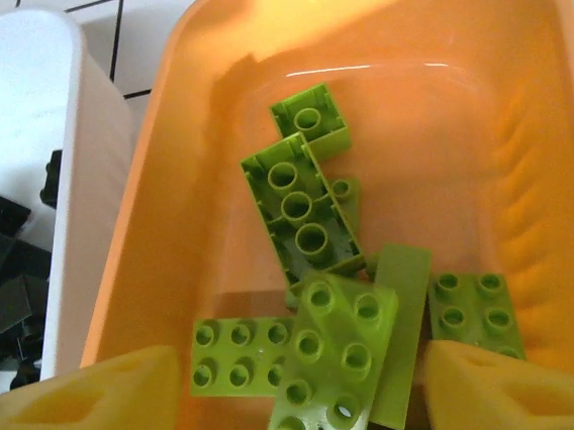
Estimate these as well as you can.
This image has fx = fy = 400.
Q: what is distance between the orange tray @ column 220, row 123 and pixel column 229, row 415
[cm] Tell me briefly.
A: 14.6 centimetres or so.
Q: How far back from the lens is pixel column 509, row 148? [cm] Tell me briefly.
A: Roughly 17.7 centimetres from the viewpoint.
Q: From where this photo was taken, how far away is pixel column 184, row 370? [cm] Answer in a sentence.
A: I'd say 17.9 centimetres.
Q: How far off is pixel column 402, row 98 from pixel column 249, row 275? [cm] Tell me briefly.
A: Around 12.3 centimetres, point to point.
